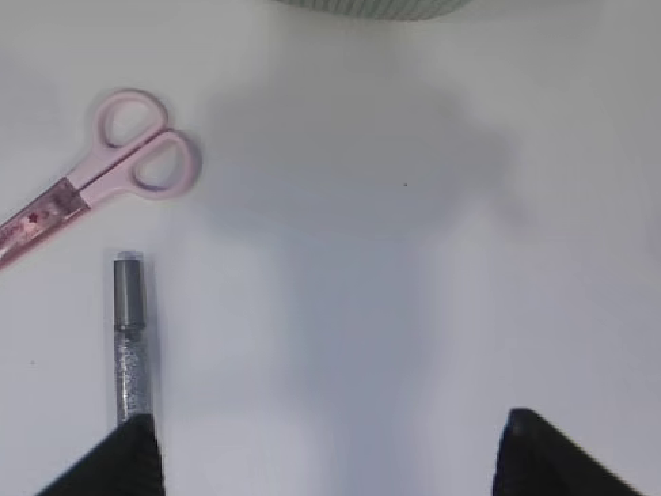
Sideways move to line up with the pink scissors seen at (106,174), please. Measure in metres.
Close to 0.098 meters left.
